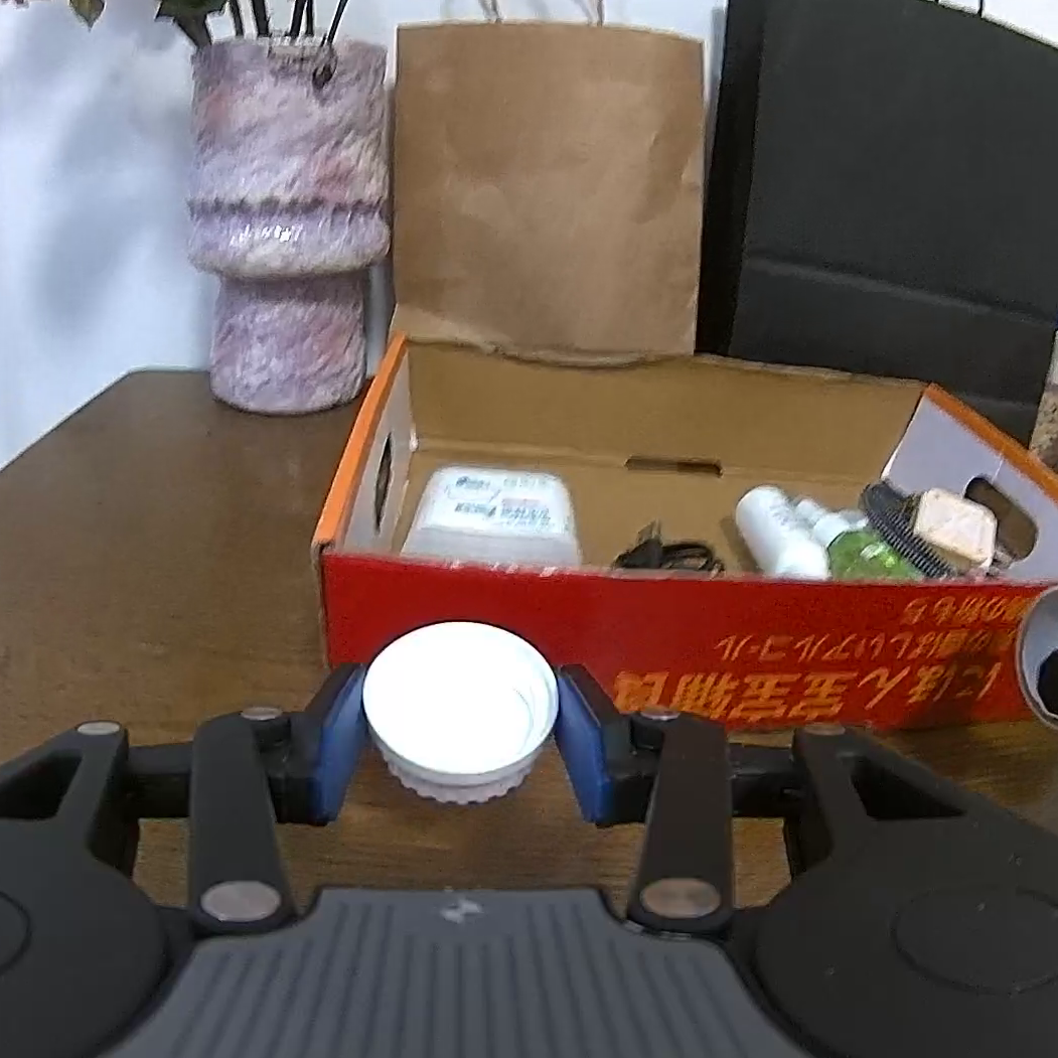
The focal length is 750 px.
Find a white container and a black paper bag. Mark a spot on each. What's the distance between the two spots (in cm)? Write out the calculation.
White container: pixel (494, 515), depth ≈ 28.1 cm
Black paper bag: pixel (902, 188), depth ≈ 38.5 cm
Difference across the image ≈ 33.1 cm
Depth difference = 38.5 - 28.1 = 10.4 cm
Total distance = sqrt(difference across the image^2 + depth difference^2) = sqrt(33.1^2 + 10.4^2) = 34.7 cm
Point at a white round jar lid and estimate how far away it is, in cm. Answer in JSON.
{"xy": [461, 699], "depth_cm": 13.5}
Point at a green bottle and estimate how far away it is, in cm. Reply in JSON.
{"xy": [867, 551], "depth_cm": 30.0}
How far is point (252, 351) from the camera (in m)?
0.467
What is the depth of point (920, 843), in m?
0.061
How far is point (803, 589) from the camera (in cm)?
20.4
